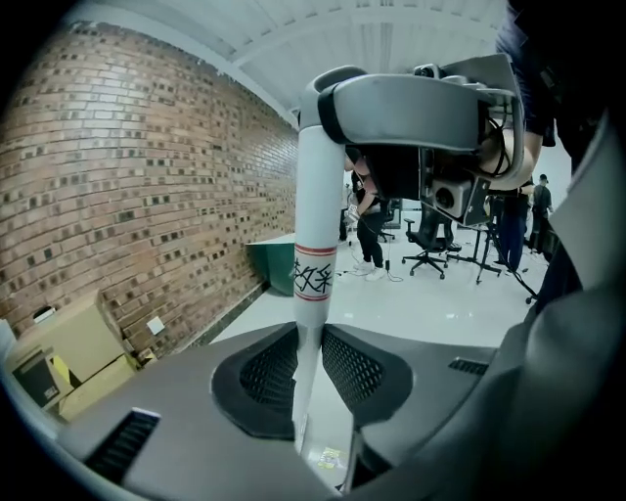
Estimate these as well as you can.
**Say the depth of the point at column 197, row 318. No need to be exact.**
87 centimetres

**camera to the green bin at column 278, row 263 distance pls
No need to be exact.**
124 centimetres

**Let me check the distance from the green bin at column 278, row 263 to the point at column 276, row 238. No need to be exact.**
75 centimetres

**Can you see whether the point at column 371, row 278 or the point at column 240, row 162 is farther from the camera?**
the point at column 371, row 278

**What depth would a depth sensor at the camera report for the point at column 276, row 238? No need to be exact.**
194 centimetres

